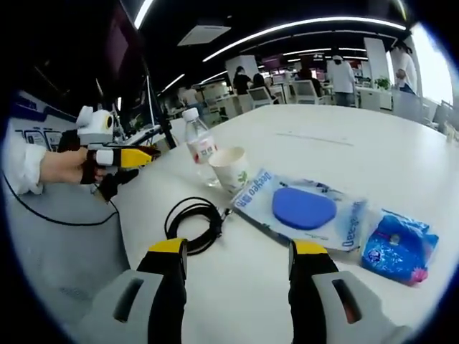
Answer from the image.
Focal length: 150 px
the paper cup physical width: 6 centimetres
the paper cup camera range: 25 centimetres
